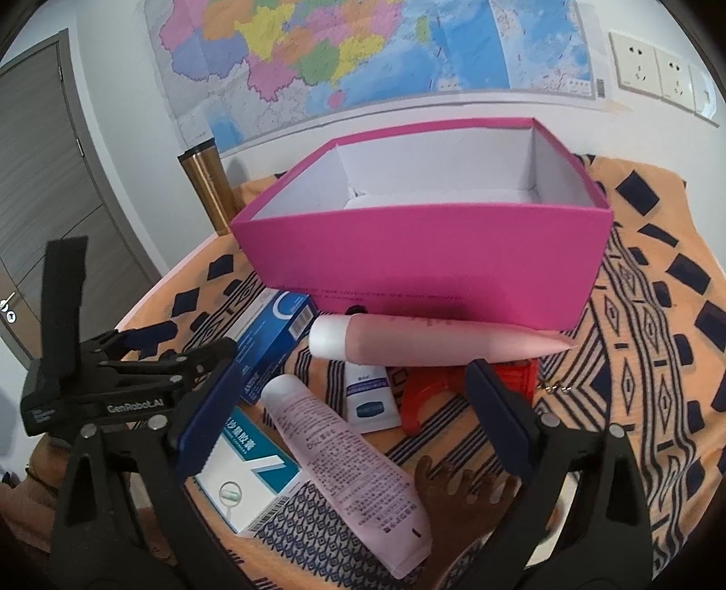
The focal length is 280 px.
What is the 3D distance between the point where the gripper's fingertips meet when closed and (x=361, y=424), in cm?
6.6

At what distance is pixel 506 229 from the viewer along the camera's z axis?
0.451 feet

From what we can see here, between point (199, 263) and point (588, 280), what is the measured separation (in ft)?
1.771

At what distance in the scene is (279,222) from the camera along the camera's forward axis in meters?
0.202

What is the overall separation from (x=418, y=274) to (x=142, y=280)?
1505 mm

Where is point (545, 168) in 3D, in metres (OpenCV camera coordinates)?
(0.220, -0.132, 0.241)

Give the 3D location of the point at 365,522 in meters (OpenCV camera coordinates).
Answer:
(0.007, 0.121, 0.104)

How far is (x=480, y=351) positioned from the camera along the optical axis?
5.70 inches

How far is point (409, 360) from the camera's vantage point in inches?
6.11

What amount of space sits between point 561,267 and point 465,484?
0.136 meters

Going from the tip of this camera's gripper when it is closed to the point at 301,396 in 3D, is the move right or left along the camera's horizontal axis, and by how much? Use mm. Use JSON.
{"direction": "left", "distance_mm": 34}

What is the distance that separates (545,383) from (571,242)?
0.094 m

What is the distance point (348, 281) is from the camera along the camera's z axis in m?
0.221

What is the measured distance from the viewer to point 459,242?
15.7cm

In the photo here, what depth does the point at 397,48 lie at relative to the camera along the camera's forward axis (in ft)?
0.959

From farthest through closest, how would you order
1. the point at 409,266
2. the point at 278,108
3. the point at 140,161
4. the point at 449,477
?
the point at 140,161, the point at 278,108, the point at 409,266, the point at 449,477

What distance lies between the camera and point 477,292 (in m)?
0.178

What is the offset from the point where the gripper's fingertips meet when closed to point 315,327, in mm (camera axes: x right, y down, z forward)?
(-24, -10, 40)

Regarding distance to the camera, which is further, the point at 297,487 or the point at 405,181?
the point at 405,181

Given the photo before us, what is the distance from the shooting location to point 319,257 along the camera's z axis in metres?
0.213

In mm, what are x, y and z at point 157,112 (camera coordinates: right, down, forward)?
(-592, -523, 569)

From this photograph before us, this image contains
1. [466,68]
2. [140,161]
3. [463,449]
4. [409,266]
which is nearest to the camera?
[463,449]

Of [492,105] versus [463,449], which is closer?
[463,449]

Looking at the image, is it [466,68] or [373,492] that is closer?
[373,492]

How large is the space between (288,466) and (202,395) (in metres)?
0.100

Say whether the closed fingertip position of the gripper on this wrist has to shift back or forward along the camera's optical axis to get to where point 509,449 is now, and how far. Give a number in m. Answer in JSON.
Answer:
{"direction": "back", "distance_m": 0.063}

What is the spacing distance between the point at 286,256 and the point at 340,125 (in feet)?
1.046
